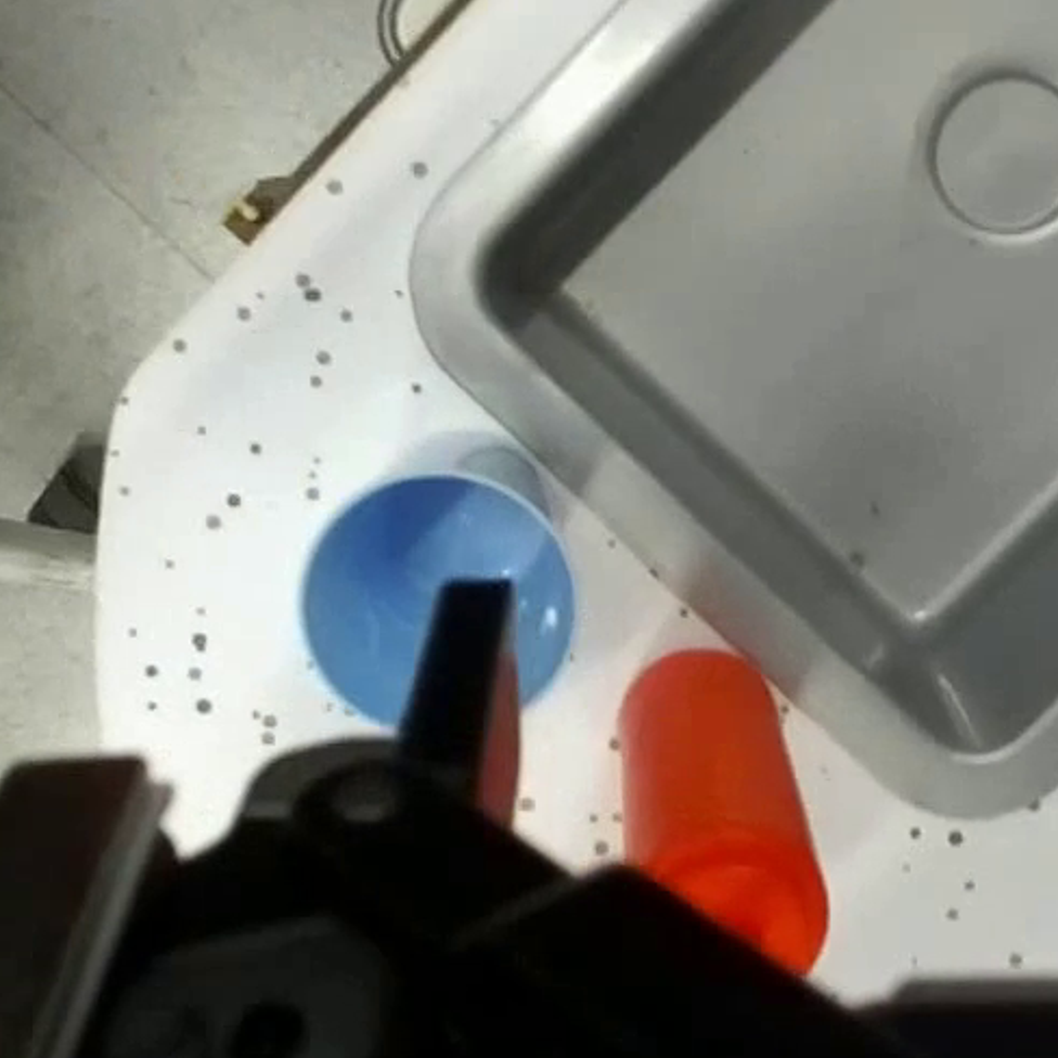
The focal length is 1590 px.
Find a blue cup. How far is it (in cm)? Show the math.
Location: (406, 527)
Endpoints: (301, 600), (567, 558)
Apparent size = sqrt((567 - 301)^2 + (600 - 558)^2) = 269 px
Physical size: about 4.7 cm
Distance from the camera = focal length * physical size / apparent size = 1590 * 4.7 / 269 = 27.8 cm
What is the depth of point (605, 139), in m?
0.325
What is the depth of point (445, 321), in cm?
32.3
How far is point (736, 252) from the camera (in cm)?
37.1
